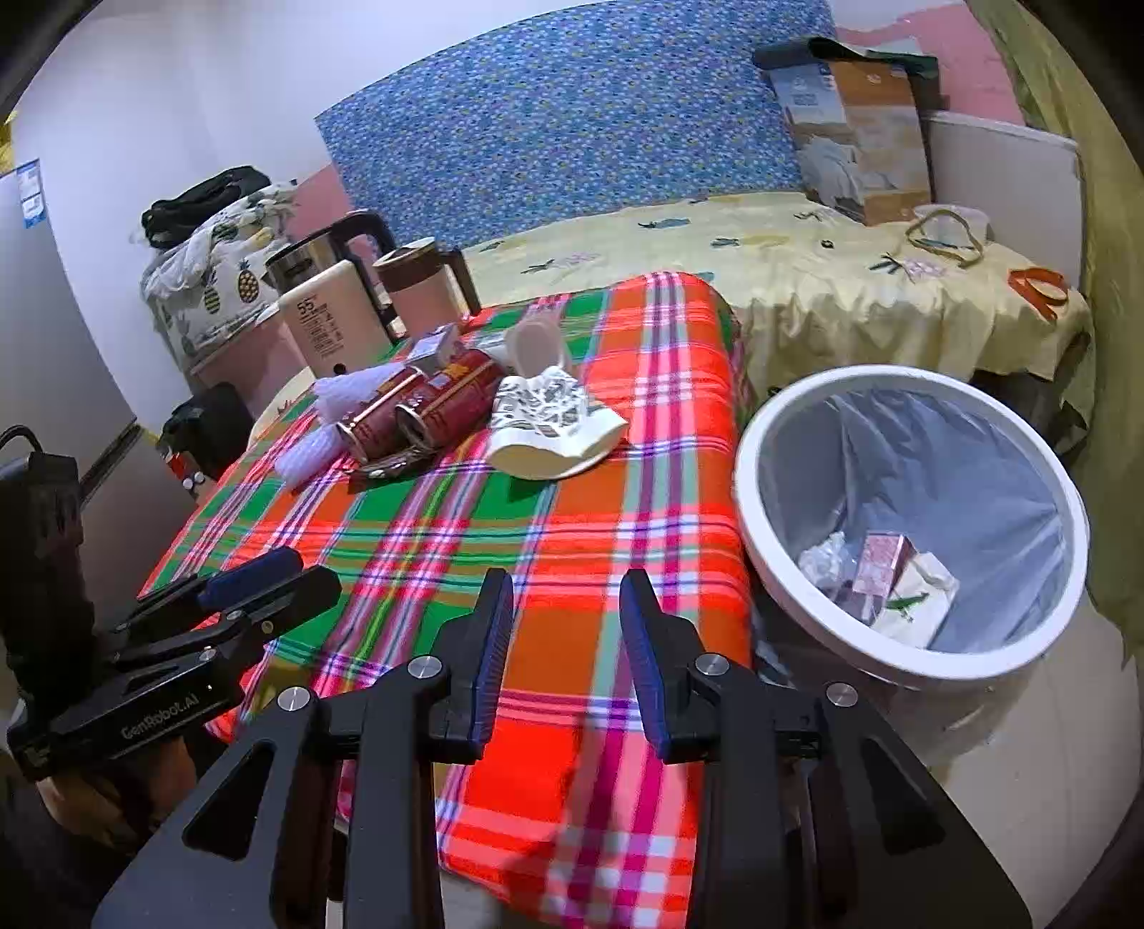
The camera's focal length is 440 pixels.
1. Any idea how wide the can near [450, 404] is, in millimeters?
I'd say 52 millimeters.
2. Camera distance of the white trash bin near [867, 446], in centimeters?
Roughly 28.2 centimeters.
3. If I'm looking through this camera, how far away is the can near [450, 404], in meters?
0.320 meters.
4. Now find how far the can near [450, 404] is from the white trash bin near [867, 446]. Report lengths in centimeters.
Estimated: 32.7 centimeters.
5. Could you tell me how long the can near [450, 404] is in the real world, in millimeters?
I'd say 95 millimeters.
